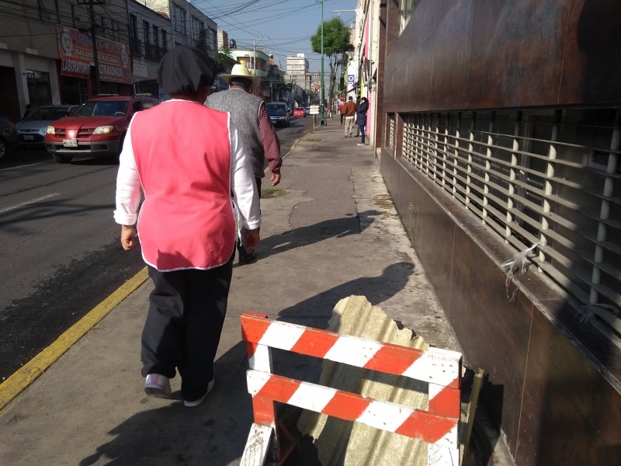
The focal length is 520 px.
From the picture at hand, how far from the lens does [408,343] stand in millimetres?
3324

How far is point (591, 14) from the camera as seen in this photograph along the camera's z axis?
74.0 inches

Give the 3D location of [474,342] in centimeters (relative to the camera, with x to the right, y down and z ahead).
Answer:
(100, 67, 314)

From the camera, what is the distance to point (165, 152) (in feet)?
8.56

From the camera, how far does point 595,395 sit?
1.72m

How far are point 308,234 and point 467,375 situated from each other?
3804 mm

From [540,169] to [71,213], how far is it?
731cm

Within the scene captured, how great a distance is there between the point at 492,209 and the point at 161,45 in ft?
146

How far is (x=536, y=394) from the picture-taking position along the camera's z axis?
2.18 m

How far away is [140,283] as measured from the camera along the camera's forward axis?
4.96 metres

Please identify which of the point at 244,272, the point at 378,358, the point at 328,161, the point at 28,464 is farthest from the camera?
the point at 328,161

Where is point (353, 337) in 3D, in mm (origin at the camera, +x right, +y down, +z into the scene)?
(180, 435, 2152)

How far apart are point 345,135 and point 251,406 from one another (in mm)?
23373

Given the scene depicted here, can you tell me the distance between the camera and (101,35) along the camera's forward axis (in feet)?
104

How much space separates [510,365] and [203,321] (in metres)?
1.62

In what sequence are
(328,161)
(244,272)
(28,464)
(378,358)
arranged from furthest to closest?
(328,161) > (244,272) > (28,464) > (378,358)

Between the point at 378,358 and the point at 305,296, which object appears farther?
the point at 305,296

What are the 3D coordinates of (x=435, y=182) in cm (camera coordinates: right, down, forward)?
(136, -56, 564)

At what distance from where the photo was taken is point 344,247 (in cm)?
610

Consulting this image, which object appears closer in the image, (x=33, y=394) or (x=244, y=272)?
(x=33, y=394)

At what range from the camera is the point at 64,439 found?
8.78ft

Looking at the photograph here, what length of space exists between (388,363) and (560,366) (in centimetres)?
65

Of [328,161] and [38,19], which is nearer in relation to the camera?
[328,161]
